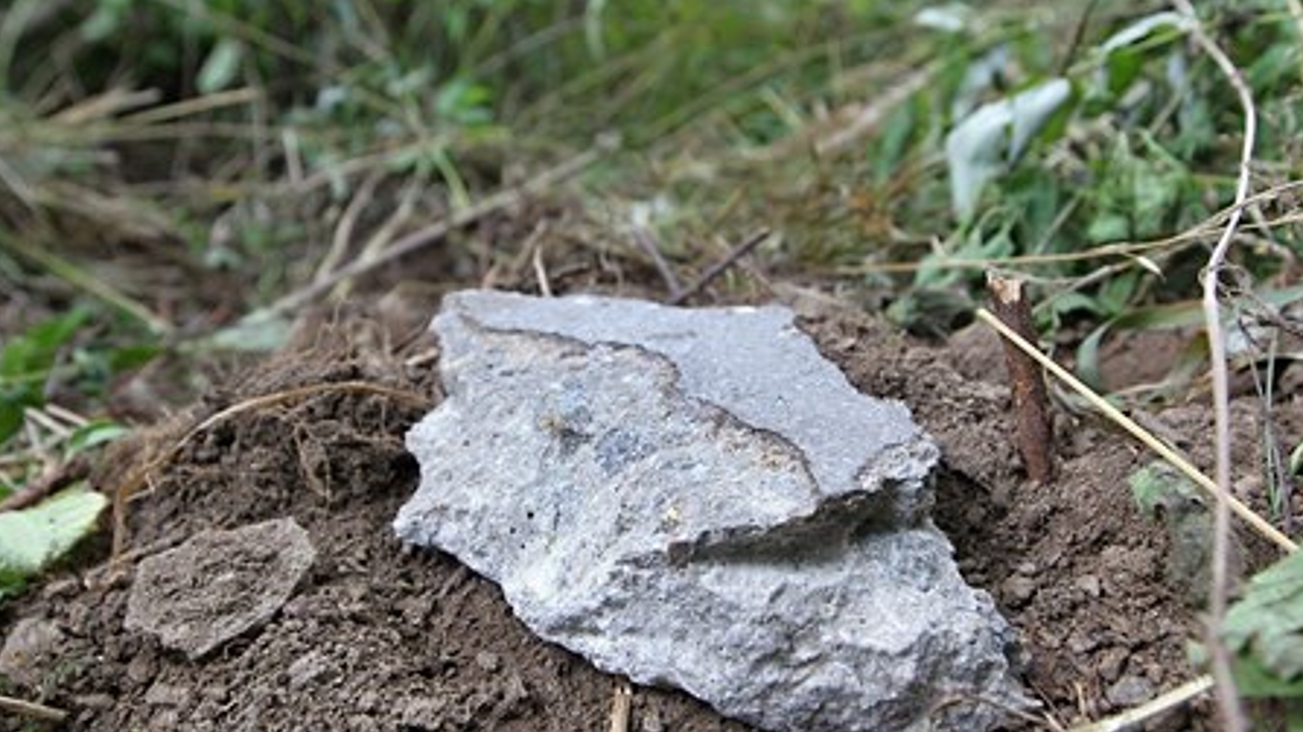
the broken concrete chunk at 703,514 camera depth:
53.8 centimetres
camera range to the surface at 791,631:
52.5 centimetres
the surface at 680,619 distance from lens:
53.5 centimetres
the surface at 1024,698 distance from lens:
52.2 centimetres
